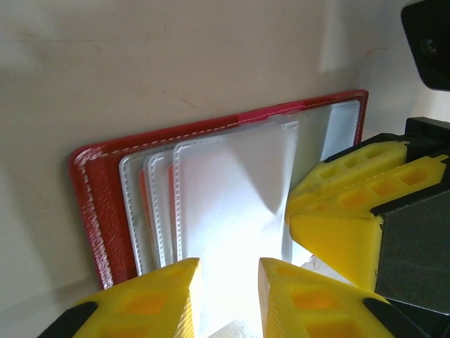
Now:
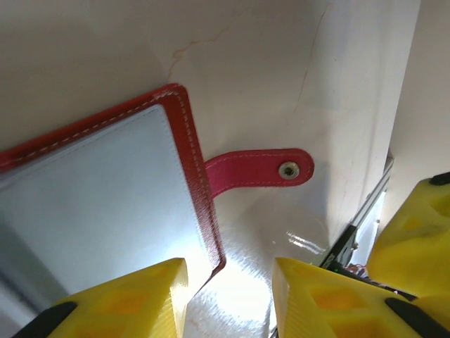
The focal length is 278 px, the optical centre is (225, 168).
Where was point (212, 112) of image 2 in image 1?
[371, 113]
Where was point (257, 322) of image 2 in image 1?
hidden
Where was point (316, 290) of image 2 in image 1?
on the gripper
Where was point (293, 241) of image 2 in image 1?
hidden
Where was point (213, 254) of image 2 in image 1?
hidden
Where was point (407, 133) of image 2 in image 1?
out of view
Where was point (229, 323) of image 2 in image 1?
hidden
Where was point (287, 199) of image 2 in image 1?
hidden
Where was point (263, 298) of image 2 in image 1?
hidden
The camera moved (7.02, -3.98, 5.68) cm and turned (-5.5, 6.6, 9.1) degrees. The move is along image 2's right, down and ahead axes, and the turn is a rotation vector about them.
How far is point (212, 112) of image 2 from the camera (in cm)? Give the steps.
Match in image 1: (371, 113)
Lens distortion: small
Corrected for the turn = (371, 113) rotated by (5.5, -6.6, -9.1) degrees = (324, 69)
Disparity in x = 324 - 212 = 112 px
Pixels from centre = 324 - 225 = 99 px
Depth = (focal length × move right - pixels from centre × move ahead) / disparity = (278 × 7.02 - 99 × 5.68) / 112 = (1951.56 - 562.32) / 112 = 1389.24 / 112 = 12.4 cm
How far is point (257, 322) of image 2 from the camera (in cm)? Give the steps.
Match in image 1: hidden, so can't triangulate
Depth by eye ≈ 23.5 cm
